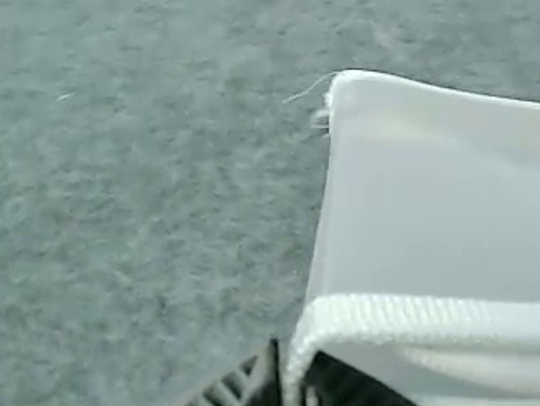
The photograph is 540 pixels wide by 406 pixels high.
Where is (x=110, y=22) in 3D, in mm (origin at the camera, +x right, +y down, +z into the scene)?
(-80, -92, 401)

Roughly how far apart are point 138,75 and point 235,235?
112mm

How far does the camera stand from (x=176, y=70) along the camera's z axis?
1.222 feet

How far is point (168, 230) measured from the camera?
308 mm

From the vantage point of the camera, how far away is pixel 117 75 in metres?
0.37

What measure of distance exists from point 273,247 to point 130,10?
175 millimetres

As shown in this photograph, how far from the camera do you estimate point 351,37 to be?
1.229 feet

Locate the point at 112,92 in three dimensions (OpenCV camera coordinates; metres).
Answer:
(-0.073, -0.051, 0.366)

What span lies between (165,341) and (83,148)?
11.0cm

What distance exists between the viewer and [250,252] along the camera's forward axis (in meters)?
0.30

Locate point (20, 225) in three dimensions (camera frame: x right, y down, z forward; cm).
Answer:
(-10.1, 1.0, 31.9)

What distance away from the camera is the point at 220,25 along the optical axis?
391 millimetres

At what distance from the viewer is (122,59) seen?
38.2cm

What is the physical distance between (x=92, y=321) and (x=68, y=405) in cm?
3.3

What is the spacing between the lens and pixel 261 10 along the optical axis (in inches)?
15.57

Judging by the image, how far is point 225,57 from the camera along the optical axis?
0.38 metres

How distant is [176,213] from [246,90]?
7.7 cm

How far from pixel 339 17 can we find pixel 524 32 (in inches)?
3.65
